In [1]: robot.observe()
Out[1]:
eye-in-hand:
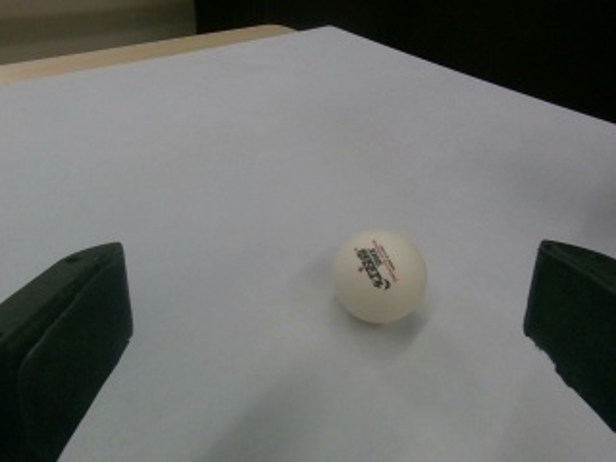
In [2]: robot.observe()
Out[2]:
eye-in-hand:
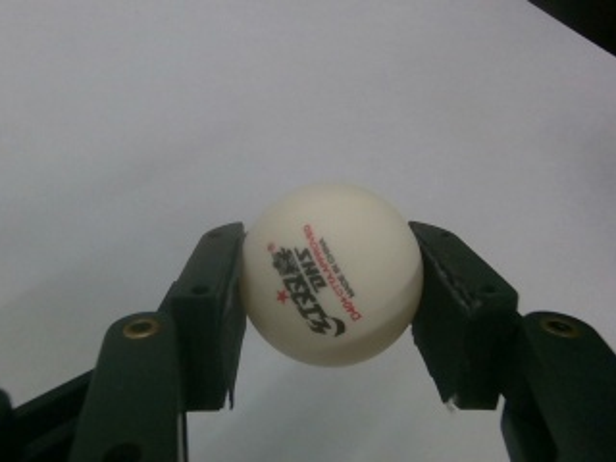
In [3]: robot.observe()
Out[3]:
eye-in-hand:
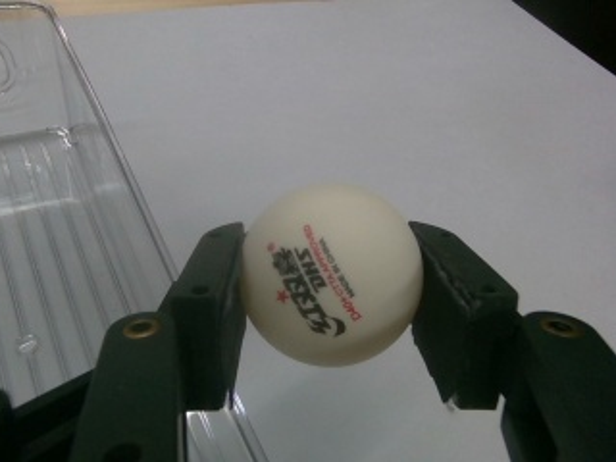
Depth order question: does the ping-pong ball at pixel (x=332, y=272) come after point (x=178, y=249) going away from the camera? no
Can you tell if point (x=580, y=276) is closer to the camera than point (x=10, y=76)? no
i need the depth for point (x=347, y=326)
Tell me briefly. Approximately 6.9 cm.
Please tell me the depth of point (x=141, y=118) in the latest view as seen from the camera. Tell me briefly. Close to 25.5 cm.
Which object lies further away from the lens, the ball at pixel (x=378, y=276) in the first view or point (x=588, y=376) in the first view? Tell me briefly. The ball at pixel (x=378, y=276) in the first view sits farther back.
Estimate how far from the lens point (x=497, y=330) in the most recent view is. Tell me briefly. Estimated at 6.4 cm.
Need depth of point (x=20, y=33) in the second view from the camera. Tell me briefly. 24.8 cm.
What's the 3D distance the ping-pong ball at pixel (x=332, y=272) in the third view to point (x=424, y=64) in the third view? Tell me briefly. ~37.6 cm
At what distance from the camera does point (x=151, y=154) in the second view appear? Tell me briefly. Roughly 22.3 cm from the viewpoint.
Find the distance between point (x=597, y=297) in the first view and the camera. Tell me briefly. The camera is 6.9 cm from point (x=597, y=297) in the first view.
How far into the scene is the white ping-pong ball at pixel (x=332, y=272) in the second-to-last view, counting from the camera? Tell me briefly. Approximately 6.7 cm.
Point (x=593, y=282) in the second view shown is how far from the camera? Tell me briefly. Estimated at 25.5 cm.
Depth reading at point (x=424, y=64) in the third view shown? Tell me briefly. About 39.3 cm.
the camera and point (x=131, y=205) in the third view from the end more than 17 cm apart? yes
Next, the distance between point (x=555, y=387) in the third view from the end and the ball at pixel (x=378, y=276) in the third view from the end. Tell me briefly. approx 9.1 cm
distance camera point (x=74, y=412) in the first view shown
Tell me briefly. Estimated at 6.3 cm.
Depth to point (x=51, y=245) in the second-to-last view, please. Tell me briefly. Around 18.0 cm.
